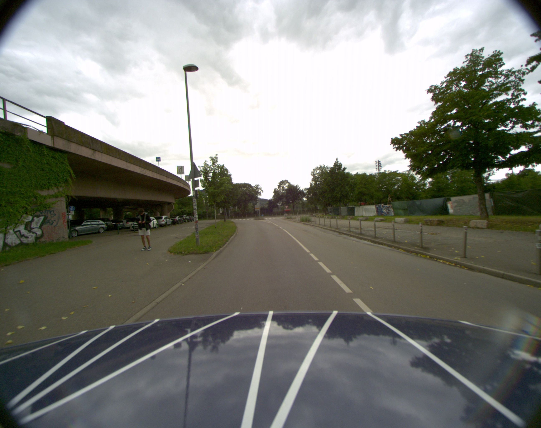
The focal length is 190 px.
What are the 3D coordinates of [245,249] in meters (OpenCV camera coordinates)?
(-1.28, 1.60, 9.25)

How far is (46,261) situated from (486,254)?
50.8 feet

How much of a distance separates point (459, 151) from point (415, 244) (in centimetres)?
732

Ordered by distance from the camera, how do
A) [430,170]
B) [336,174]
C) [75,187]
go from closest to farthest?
[430,170]
[75,187]
[336,174]

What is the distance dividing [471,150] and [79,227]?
28751 mm

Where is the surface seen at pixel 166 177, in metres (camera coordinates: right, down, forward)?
(-14.27, -5.13, 25.66)

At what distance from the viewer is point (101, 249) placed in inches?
386

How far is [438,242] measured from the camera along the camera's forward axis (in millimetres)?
8171

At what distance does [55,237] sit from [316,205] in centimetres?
7093

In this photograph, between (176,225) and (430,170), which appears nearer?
(430,170)

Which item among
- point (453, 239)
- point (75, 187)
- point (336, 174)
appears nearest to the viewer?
point (453, 239)

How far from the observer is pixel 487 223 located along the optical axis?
10.3 m

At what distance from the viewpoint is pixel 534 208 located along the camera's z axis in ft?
40.5

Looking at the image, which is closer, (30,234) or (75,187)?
(30,234)

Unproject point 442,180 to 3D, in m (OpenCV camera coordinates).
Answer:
(50.10, -10.34, 55.79)

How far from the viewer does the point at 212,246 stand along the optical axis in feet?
29.8

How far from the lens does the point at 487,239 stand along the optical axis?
8.20m

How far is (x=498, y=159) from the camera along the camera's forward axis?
1071cm

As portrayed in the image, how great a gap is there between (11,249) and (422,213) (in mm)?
30548

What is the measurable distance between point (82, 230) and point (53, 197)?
8.31 meters

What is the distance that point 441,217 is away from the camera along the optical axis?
590 inches

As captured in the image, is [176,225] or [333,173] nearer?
[176,225]

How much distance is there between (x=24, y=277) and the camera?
5.41 meters
